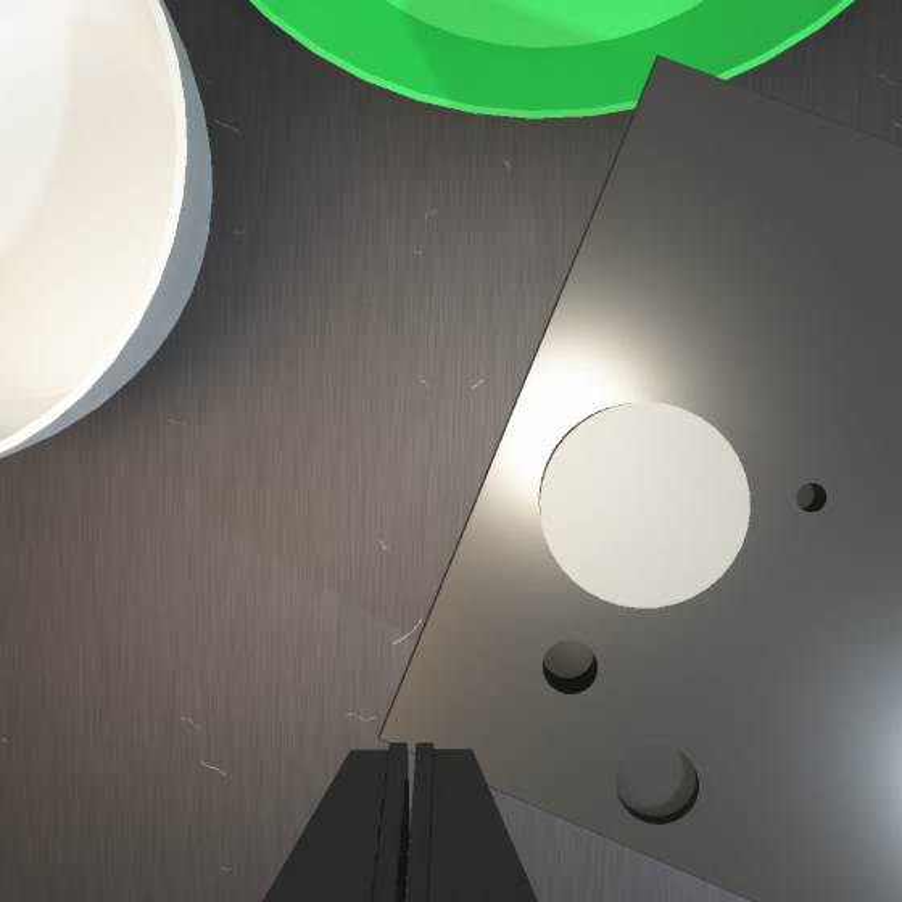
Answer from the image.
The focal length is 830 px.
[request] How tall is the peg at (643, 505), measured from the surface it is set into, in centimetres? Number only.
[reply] 1
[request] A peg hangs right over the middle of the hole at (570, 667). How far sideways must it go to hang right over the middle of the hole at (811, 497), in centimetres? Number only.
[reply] 6
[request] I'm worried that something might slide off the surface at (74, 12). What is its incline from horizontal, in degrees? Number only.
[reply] 63
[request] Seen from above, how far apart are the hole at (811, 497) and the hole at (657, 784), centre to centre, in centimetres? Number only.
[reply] 6
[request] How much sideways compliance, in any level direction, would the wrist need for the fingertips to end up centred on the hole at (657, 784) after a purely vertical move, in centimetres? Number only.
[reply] 5
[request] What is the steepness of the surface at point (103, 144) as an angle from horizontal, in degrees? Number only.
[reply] 0
